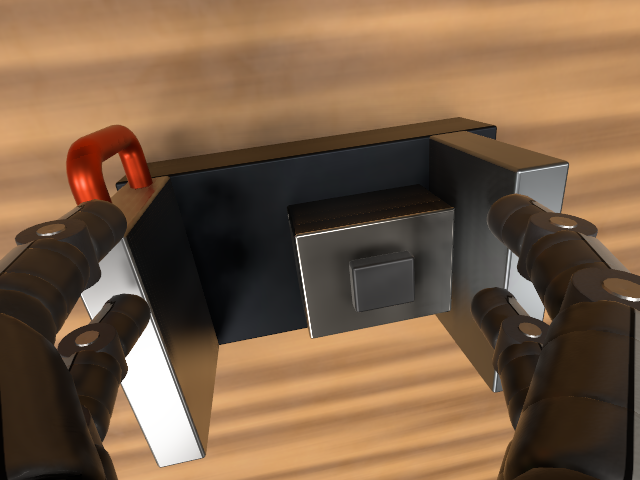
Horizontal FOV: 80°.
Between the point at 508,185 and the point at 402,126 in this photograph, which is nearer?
the point at 508,185

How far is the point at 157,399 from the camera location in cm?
17.8

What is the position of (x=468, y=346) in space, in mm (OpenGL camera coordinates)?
(92, -66, -235)

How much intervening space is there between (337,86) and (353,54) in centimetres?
2.3

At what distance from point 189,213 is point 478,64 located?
0.229 metres

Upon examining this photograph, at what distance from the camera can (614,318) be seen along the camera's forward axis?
0.064 meters

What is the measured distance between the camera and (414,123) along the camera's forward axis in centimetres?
28.6

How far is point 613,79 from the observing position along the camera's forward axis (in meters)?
0.297

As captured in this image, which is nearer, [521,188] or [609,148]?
[521,188]

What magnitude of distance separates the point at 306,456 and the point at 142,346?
0.324m

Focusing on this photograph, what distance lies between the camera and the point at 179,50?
0.796 ft

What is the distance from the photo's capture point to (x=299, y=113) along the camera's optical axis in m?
0.270

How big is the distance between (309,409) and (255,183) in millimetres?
261

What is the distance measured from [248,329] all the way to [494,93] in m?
0.255

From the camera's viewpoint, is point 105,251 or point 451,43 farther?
point 451,43

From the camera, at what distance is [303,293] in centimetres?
21.5

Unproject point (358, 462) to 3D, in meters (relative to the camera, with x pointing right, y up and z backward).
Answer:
(0.044, -0.255, -0.436)

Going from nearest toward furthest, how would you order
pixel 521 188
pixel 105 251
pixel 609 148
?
1. pixel 105 251
2. pixel 521 188
3. pixel 609 148

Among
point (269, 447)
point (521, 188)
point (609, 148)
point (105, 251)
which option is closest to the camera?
point (105, 251)

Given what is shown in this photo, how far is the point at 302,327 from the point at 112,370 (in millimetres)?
182

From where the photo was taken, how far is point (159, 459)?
0.635 feet

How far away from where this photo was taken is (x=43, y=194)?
0.265 m

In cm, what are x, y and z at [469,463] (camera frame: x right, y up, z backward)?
(18.5, -27.7, -47.1)
